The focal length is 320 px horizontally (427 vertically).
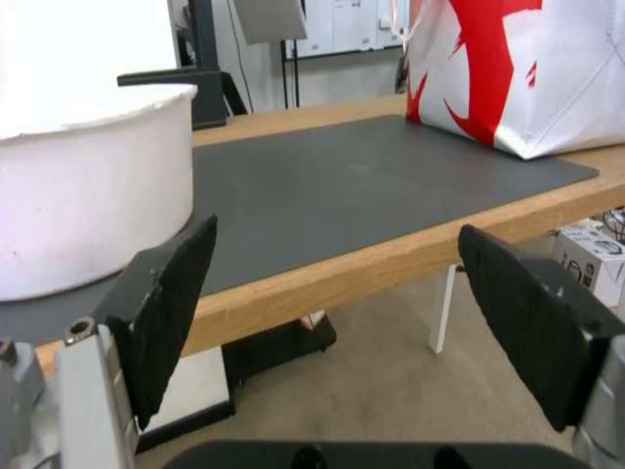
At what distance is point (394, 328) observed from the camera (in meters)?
1.37

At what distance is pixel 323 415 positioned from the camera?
1.07 metres

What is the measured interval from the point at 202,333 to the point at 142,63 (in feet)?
2.27

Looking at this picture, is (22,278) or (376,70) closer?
(22,278)

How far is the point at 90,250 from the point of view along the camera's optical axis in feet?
0.73

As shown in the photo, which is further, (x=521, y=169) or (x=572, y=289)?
(x=521, y=169)

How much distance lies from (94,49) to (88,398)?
826mm

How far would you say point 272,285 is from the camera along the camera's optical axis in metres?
0.23

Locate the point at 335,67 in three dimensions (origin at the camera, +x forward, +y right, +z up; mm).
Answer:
(3199, 243, 1269)

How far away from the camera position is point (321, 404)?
1.11 meters

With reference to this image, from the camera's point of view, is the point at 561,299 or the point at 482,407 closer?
the point at 561,299

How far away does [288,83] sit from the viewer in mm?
2976

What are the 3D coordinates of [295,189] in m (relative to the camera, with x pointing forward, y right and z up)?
(0.370, -0.019, 0.040)

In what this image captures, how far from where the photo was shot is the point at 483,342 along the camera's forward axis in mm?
1276

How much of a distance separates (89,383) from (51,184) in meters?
0.18

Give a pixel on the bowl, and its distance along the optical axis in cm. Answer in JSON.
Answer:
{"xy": [91, 196], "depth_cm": 21.0}

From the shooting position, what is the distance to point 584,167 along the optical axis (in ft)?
1.20

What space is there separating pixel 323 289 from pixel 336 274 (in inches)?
0.50
